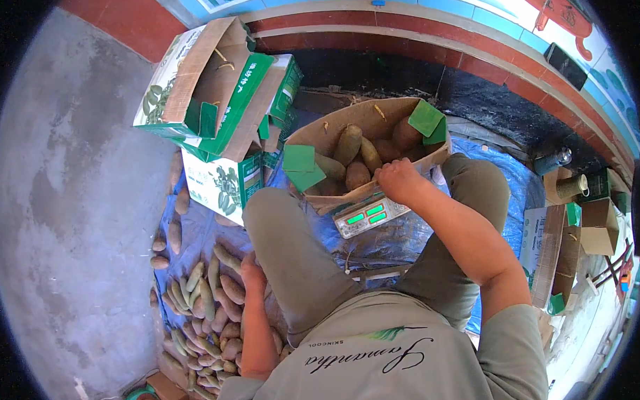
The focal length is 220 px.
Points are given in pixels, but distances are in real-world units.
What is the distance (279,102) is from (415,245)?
2.197 feet

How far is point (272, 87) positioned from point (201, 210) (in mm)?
667

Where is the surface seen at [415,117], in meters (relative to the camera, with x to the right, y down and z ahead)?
(0.219, -0.192, 0.437)

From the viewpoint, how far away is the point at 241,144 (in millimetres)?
623

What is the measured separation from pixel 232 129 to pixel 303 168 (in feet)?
0.788

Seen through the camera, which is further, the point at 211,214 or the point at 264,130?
the point at 211,214

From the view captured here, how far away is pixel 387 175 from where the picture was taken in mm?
380

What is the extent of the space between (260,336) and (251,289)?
0.111 metres

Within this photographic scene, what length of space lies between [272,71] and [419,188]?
59.8 centimetres

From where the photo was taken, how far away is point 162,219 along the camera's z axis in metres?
0.964

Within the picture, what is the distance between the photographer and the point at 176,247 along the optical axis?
0.894m

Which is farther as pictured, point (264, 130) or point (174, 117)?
point (264, 130)

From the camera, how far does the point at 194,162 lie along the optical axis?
0.728 m

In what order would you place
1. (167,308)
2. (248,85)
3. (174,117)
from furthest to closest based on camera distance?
1. (167,308)
2. (248,85)
3. (174,117)

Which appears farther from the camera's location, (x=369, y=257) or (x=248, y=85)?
(x=369, y=257)

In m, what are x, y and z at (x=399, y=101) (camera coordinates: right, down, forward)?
(0.186, -0.232, 0.447)

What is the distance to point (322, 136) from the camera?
545 millimetres

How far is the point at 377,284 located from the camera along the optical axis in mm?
712

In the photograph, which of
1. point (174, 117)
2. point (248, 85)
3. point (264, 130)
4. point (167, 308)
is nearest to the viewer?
point (174, 117)

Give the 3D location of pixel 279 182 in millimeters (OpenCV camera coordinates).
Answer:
(-160, -70, 846)

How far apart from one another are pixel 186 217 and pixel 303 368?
0.986m

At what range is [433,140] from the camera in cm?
44.4

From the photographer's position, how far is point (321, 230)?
2.562 feet
